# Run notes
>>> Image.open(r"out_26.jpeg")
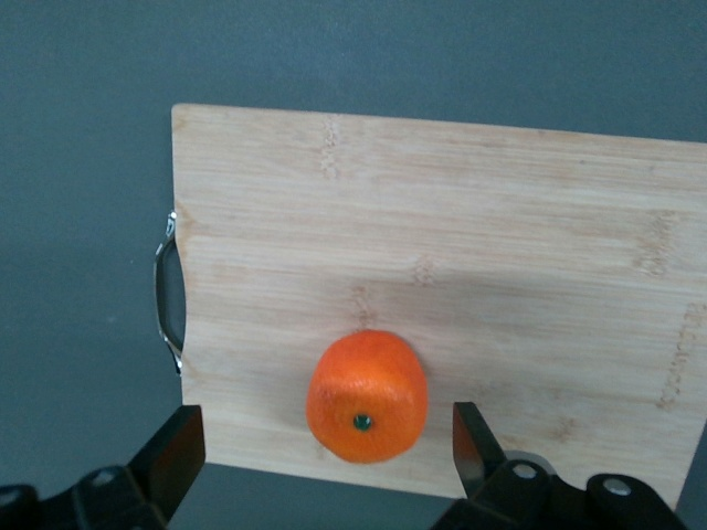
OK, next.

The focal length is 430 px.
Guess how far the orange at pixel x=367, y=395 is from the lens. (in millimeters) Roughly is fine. Around 219 mm.
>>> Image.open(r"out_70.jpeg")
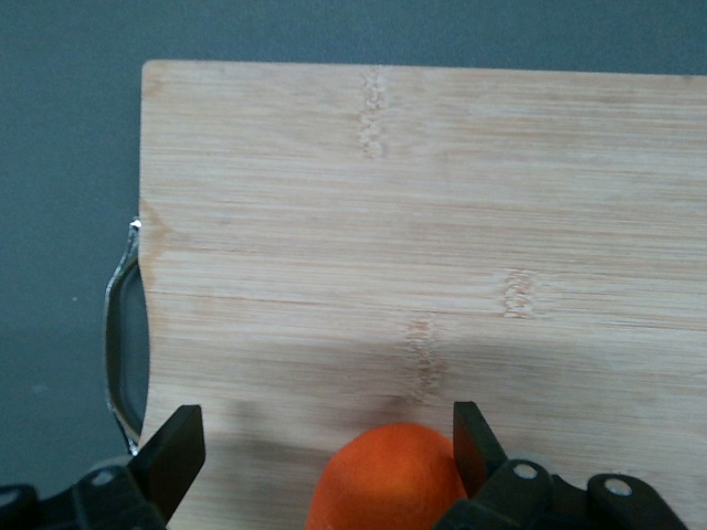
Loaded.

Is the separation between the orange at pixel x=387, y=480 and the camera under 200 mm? yep
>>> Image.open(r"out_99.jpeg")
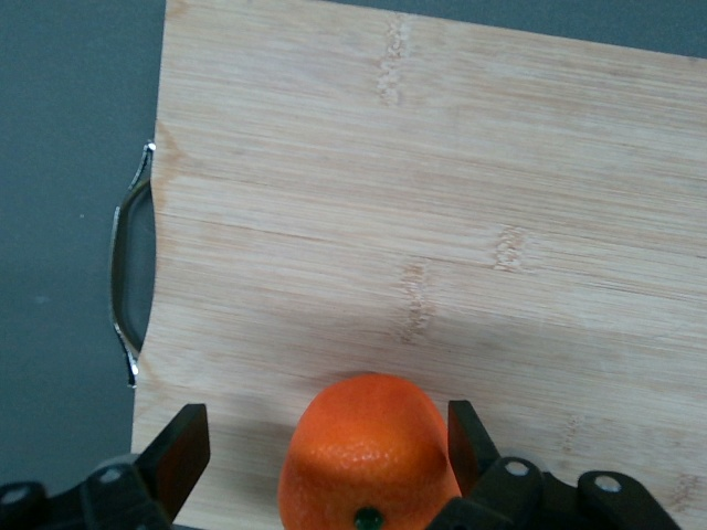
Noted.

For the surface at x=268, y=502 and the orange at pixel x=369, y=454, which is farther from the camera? The surface at x=268, y=502.
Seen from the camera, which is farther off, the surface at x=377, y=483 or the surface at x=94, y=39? Looks like the surface at x=94, y=39.
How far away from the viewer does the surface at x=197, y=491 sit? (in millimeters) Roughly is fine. Maybe 200 mm.
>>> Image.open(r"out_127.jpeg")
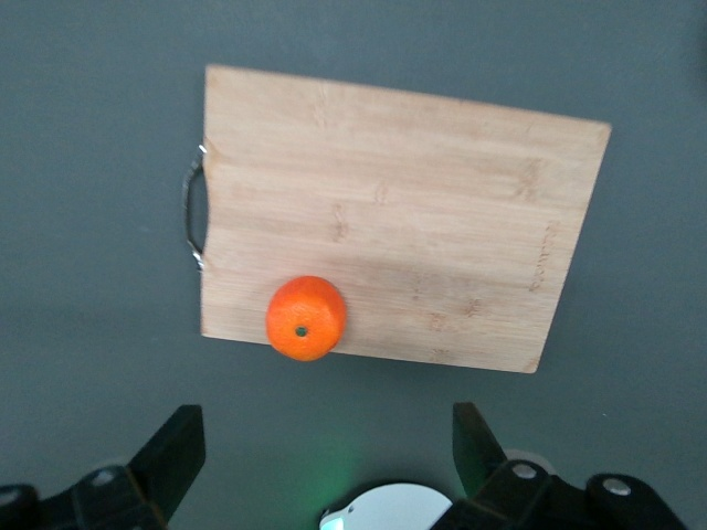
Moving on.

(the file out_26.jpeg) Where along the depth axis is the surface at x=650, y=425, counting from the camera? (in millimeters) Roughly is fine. Approximately 260 mm.
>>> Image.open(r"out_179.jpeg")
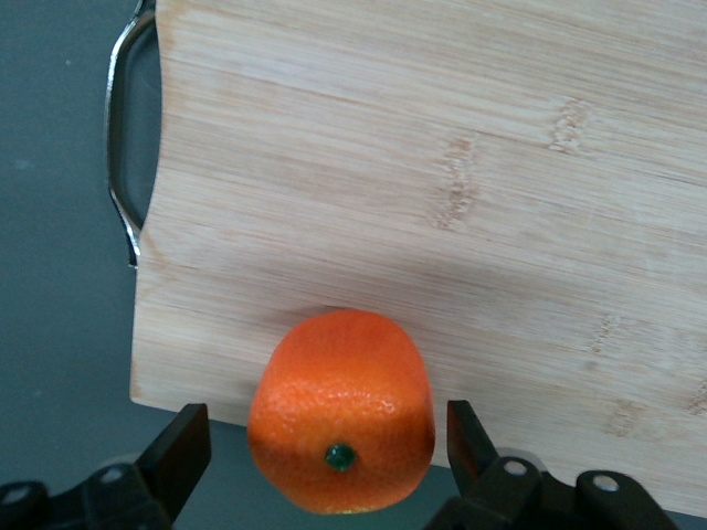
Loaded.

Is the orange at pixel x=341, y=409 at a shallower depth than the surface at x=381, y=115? yep
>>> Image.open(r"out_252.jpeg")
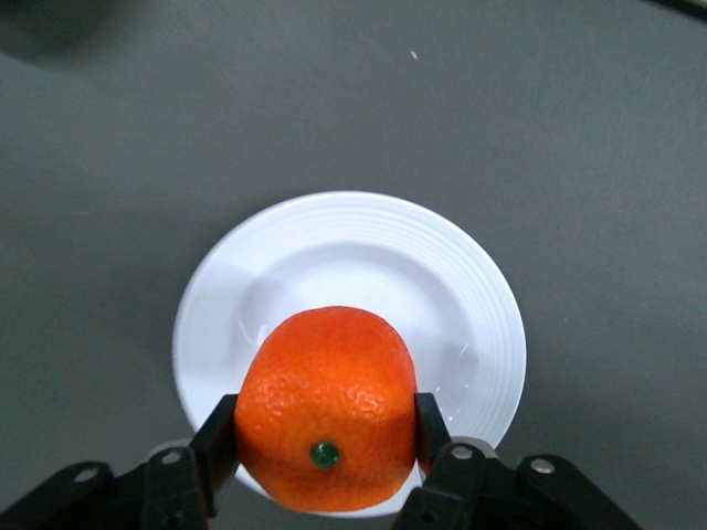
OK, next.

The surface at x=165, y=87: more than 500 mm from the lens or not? nope
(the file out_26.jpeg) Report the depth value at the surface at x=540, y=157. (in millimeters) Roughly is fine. That's 226 mm.
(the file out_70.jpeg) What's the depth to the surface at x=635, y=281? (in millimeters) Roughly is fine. It's about 159 mm away.
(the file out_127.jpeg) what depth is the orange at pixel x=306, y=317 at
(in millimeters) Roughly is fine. The orange at pixel x=306, y=317 sits about 348 mm away.
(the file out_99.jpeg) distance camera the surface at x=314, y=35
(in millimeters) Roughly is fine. Close to 166 mm.
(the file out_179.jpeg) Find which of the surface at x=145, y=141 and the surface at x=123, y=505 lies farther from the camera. The surface at x=145, y=141, it's more distant.
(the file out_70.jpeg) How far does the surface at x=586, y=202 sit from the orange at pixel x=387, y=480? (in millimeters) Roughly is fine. I get 121 mm.
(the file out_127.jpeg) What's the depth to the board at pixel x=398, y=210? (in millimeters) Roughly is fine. Its depth is about 371 mm.
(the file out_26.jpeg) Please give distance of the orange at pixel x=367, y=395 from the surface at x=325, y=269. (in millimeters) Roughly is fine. Straight line: 78 mm.
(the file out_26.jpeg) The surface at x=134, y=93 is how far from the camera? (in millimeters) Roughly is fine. Somewhere near 252 mm.
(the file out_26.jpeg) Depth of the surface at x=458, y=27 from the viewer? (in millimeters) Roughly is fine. 226 mm.
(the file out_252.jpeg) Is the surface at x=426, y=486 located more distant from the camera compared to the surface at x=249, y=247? nope
